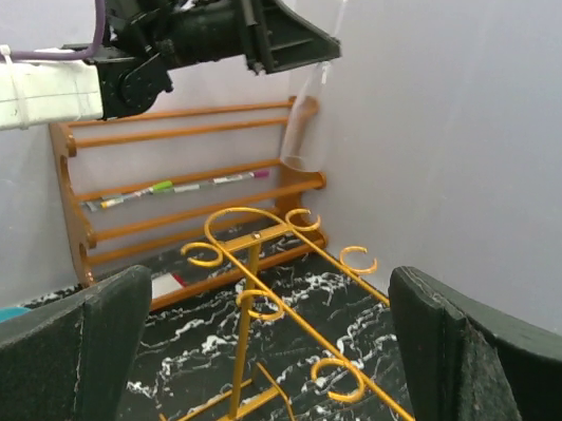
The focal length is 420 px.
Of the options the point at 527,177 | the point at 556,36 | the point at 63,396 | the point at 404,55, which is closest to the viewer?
the point at 63,396

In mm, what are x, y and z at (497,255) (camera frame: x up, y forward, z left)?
(-74, 664, -354)

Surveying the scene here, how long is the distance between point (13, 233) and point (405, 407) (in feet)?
2.27

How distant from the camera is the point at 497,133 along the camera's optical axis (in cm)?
62.4

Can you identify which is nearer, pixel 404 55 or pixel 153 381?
pixel 153 381

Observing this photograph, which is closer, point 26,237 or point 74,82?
point 74,82

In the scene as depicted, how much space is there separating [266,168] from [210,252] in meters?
0.23

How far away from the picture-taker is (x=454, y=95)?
0.66 meters

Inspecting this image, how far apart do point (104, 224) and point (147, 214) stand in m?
0.08

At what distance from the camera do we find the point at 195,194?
32.36 inches

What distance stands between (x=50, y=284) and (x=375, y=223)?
630mm

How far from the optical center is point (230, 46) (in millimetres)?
439

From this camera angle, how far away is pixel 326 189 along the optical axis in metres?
0.92

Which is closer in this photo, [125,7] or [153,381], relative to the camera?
[125,7]

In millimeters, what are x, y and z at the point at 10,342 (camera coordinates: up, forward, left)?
(-24, 76, 50)

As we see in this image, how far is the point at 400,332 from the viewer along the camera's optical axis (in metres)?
0.14

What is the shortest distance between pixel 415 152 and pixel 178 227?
49.5 cm

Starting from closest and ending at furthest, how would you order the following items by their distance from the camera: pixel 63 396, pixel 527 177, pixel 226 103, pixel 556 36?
pixel 63 396 → pixel 556 36 → pixel 527 177 → pixel 226 103

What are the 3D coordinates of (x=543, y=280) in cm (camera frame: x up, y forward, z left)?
(-10.7, 61.6, -40.3)

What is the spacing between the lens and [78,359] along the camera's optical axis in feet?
0.31

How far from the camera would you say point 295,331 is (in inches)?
28.31

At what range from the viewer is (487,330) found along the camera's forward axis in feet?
0.27

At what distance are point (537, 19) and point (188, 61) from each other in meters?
0.46
